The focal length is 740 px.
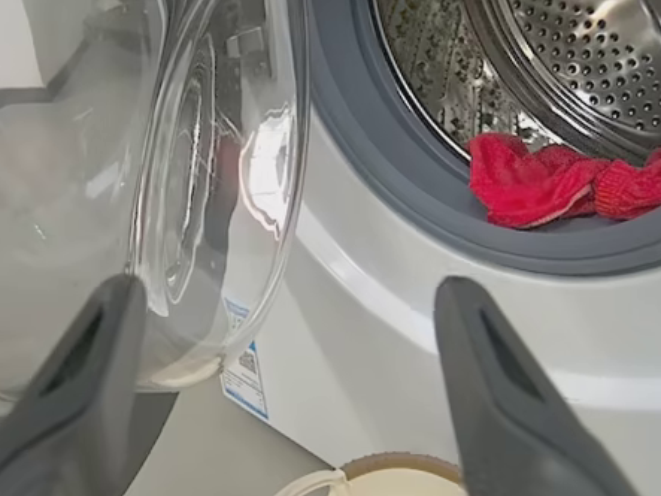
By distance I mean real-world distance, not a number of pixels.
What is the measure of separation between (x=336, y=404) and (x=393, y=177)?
0.227 meters

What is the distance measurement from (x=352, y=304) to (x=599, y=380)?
0.180m

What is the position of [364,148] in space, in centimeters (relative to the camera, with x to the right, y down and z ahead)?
(2.3, -7.0, 51.5)

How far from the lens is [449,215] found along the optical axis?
0.494 metres

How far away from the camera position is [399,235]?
0.530 metres

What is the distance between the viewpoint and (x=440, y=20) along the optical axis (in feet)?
2.258

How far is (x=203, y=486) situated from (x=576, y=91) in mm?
526

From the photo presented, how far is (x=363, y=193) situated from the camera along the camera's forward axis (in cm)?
53.4

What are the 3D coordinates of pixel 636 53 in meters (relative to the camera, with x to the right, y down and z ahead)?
(0.286, -0.184, 0.698)

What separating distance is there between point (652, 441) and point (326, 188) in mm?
264

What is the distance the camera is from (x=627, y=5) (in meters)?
0.686

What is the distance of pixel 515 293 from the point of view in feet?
1.590

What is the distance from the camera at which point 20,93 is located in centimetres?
25.0

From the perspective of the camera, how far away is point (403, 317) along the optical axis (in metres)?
0.545

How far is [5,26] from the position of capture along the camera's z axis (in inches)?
9.45

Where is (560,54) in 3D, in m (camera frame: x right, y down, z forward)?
(0.224, -0.190, 0.726)
